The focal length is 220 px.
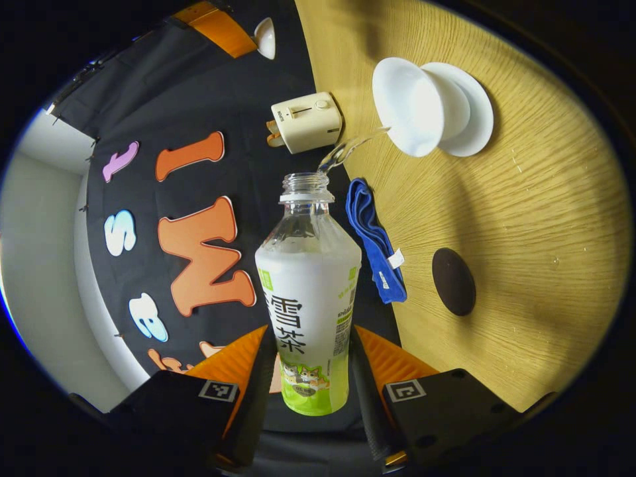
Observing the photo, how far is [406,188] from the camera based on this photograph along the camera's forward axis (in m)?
0.274

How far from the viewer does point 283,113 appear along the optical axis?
0.409 m

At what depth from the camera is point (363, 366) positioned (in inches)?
3.36

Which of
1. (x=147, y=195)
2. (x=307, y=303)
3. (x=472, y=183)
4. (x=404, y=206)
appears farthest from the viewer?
(x=147, y=195)

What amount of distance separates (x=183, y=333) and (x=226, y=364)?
695 millimetres

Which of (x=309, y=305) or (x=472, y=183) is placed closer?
(x=309, y=305)

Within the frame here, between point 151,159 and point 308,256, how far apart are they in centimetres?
90.0

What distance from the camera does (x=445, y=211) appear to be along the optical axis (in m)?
0.194

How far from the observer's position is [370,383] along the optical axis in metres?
0.070

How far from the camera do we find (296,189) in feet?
0.329

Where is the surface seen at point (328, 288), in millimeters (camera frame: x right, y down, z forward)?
(5, 25, 90)

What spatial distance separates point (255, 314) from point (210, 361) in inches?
20.56

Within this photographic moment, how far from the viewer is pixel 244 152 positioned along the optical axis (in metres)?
0.601

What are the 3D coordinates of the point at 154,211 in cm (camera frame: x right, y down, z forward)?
(-57.5, -11.4, 58.1)

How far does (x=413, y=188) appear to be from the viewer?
25.3 centimetres

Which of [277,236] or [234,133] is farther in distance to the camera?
[234,133]

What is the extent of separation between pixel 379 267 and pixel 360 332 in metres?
0.374
